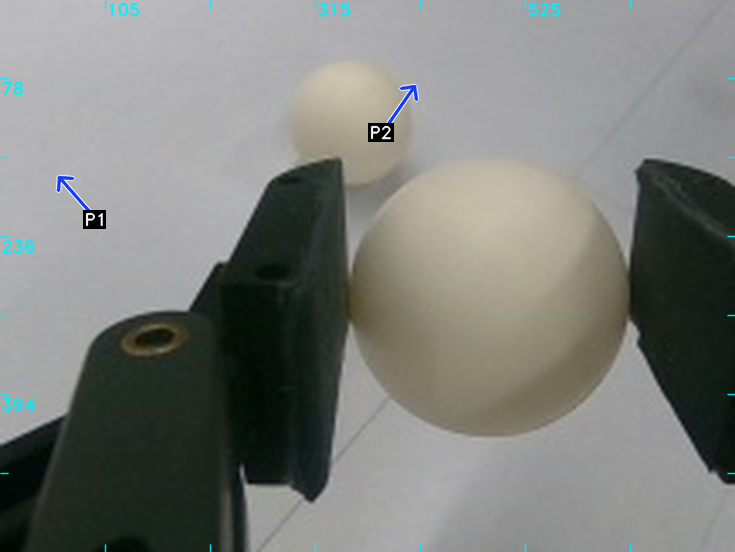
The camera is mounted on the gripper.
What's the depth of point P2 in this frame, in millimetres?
Around 288 mm

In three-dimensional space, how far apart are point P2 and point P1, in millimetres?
Around 132 mm

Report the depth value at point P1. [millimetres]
Around 250 mm

